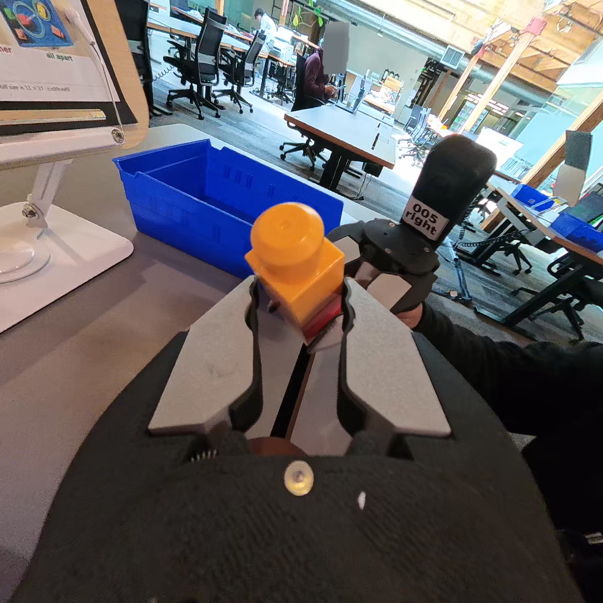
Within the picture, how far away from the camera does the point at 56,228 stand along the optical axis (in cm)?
33.6

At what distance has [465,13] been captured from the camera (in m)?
4.873

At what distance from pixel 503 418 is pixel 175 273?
545mm

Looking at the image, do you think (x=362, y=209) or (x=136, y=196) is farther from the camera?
(x=362, y=209)

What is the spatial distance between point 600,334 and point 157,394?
4.081 metres

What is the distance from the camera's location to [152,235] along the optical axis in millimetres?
384

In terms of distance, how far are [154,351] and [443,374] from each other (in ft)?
0.922

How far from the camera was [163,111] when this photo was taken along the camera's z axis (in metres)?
2.971

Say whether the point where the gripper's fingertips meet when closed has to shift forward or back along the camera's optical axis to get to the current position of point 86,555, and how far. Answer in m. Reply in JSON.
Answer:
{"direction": "back", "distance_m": 0.112}

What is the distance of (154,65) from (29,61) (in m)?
5.211

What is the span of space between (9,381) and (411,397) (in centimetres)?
31.5

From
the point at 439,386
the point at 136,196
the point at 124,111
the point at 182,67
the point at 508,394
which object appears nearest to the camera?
the point at 439,386

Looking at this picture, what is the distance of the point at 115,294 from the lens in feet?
0.990

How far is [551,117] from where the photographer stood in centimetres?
431.5

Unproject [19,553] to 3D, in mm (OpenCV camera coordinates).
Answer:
(-175, 157, 157)

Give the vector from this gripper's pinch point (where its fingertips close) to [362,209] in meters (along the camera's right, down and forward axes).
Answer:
(0.187, -0.266, 0.617)

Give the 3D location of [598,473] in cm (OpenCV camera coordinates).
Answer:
(34.4, 19.9, 29.3)

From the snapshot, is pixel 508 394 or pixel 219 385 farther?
pixel 508 394

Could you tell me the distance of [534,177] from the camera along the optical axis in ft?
10.734

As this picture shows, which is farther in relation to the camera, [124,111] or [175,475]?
[124,111]

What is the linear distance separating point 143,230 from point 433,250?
0.396 m

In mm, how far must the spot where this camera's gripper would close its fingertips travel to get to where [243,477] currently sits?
115

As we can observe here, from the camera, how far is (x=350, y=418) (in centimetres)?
7.4

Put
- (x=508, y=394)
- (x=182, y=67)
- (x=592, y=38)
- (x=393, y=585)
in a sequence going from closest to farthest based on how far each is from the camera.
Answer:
(x=393, y=585), (x=508, y=394), (x=182, y=67), (x=592, y=38)

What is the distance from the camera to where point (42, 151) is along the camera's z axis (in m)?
0.199

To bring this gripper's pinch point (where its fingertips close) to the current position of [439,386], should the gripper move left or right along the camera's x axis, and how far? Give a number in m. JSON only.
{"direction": "right", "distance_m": 0.040}

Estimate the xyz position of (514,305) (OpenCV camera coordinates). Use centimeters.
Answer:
(206.5, 3.8, 245.5)
